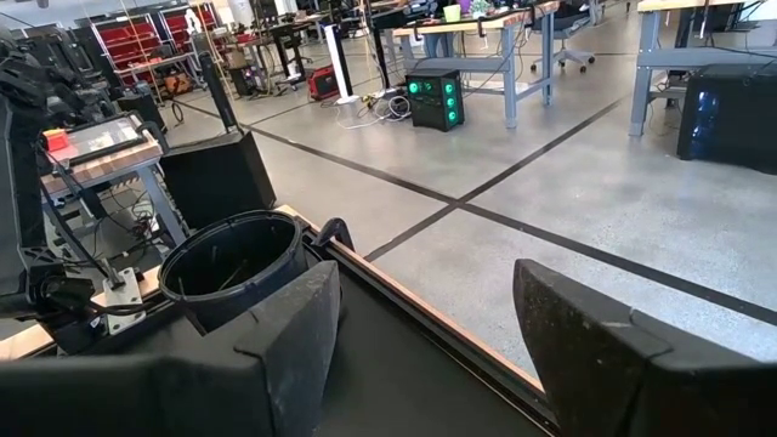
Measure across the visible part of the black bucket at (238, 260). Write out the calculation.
True span ≈ 17.2 cm
Edges: (174, 301), (297, 222)
Span in pixels = √((297 − 174)² + (301 − 222)²) = 146 px
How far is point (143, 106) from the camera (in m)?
4.14
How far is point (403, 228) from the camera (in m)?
2.28
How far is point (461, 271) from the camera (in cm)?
184.2
